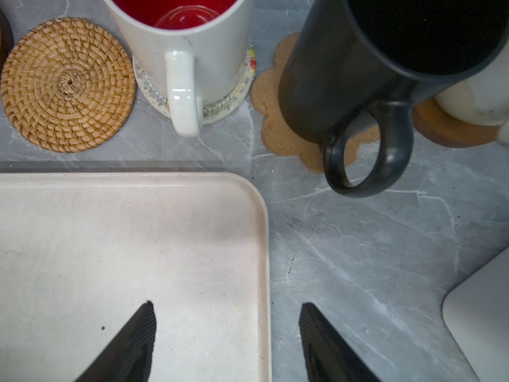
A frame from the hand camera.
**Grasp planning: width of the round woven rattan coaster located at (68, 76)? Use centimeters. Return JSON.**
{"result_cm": 10.8}

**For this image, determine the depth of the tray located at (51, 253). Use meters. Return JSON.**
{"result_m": 0.174}

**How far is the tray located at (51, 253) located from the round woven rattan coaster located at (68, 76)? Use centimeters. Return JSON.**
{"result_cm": 13.6}

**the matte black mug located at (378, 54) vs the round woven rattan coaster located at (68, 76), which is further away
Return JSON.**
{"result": "round woven rattan coaster"}

